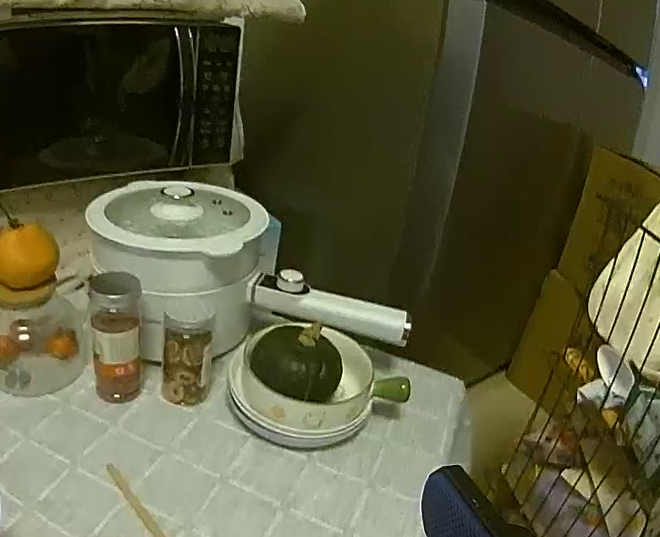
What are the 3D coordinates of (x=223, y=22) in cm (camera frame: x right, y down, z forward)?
(-14.8, -39.1, 74.8)

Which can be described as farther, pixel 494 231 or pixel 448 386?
pixel 494 231

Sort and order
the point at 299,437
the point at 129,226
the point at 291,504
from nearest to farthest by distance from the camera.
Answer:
1. the point at 291,504
2. the point at 299,437
3. the point at 129,226

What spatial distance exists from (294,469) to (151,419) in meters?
0.172

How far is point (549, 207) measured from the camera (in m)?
1.005

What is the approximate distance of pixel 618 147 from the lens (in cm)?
116.4

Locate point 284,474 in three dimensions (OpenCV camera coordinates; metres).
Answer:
(-0.042, 0.216, 0.520)

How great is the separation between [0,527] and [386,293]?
2.238 ft

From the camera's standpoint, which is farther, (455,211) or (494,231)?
(494,231)

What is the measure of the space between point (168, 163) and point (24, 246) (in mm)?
334

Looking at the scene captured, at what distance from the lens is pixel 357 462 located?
1.821ft

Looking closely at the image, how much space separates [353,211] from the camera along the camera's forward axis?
0.918 m

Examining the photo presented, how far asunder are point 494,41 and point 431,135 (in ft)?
0.573

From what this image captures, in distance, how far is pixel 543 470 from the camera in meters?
0.541

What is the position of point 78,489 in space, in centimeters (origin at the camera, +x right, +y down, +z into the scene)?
(-24.1, 21.6, 43.5)

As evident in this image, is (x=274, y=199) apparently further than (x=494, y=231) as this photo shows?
Yes

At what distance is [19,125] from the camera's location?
606 millimetres

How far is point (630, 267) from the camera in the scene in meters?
0.486

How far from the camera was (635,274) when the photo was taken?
0.476 m

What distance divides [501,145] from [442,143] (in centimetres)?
11.8

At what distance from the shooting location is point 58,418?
0.512 meters

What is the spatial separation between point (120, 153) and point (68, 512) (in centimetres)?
52.3

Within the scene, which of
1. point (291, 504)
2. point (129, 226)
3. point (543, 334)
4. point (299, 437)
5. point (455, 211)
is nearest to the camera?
point (291, 504)
